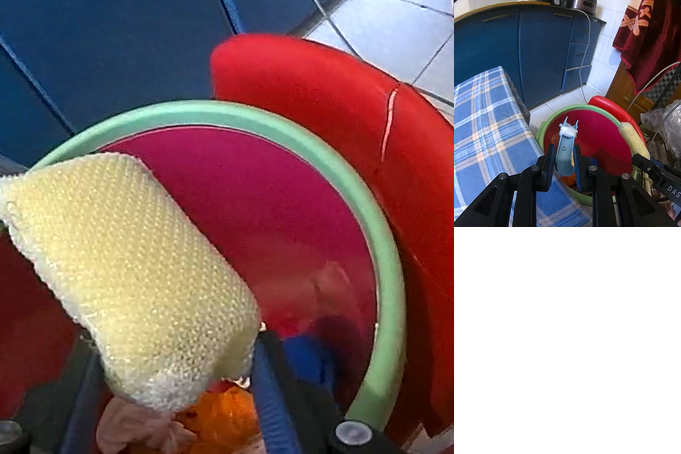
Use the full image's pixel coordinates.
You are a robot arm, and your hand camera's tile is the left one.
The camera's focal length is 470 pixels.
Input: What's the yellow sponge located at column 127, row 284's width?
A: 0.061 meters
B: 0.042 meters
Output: B: 0.042 meters
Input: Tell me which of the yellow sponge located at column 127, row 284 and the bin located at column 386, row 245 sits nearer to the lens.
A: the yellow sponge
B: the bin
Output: A: the yellow sponge
